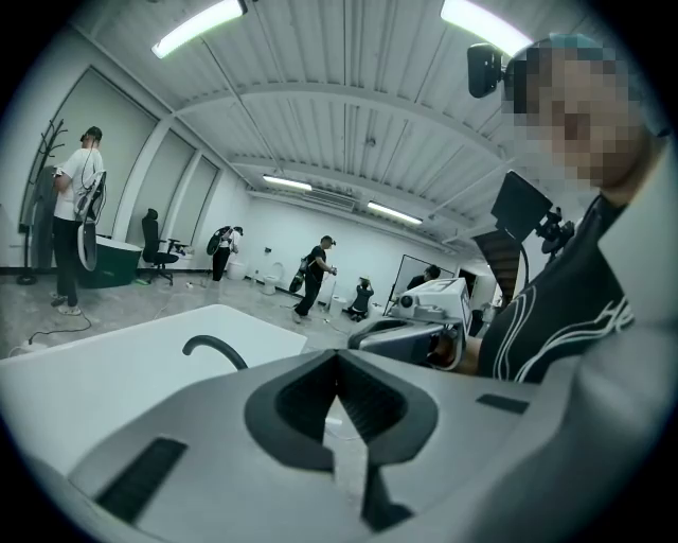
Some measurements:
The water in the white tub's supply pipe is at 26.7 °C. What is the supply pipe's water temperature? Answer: 26.7 °C
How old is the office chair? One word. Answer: Unknown
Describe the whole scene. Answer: A wide fisheye view shows a bright room with white walls, a ribbed ceiling and long ceiling lights. Several people are spread around the room, some wearing packs on their backs, and one person with a blurred face is close to the camera on the right. A white tub with a dark curved faucet is in the foreground, behind the gripper's dark jaws.
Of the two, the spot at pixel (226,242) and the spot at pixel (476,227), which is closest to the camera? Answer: the spot at pixel (476,227)
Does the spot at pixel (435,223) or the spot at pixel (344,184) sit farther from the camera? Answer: the spot at pixel (435,223)
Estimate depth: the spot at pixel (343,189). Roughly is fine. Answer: ~321 cm
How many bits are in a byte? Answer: Eight bits
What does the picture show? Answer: It shows several people working in a white room with tubs and toilets, seen through a fisheye camera above a gripper.
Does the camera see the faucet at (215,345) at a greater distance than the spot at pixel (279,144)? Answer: no
